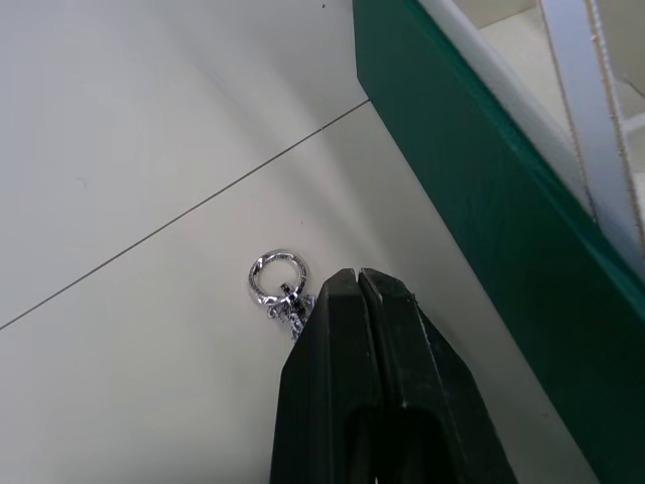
the surface at (347, 175) depth (from camera):
151mm
the surface at (350, 97) depth (from camera):
166mm
the surface at (504, 169) depth (from camera):
83mm
the surface at (305, 277) depth (from camera):
133mm
